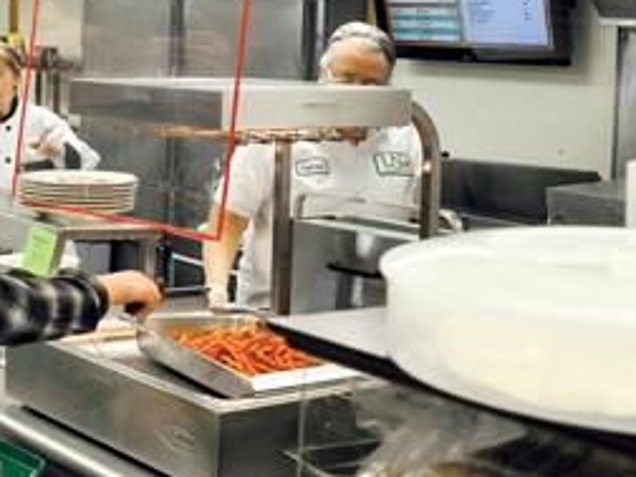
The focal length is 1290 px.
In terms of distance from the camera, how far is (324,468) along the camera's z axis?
1.39 meters

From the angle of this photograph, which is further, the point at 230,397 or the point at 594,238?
the point at 230,397

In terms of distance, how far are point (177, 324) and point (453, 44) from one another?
3740mm

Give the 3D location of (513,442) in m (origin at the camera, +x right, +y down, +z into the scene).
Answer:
(0.17, 0.18, 1.19)

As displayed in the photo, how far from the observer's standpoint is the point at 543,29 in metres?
5.69

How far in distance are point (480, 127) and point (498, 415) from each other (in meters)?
5.25

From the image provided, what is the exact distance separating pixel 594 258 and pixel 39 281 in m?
1.33

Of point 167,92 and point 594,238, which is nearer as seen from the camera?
point 594,238

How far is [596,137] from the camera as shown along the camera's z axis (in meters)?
5.73

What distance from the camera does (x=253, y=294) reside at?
4.21 metres

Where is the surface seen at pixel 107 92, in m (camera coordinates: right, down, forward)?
(-0.42, -0.29, 2.56)

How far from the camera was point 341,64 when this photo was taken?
441cm

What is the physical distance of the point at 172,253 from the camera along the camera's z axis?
667 cm

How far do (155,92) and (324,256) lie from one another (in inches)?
41.4

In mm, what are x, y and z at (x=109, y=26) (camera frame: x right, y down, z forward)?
(-1233, -1263, 7567)

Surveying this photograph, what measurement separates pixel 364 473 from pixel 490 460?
173mm

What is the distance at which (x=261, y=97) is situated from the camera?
239 centimetres

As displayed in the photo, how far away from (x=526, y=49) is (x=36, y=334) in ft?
13.1

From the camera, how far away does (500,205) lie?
6.12 m

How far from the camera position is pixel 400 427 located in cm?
130
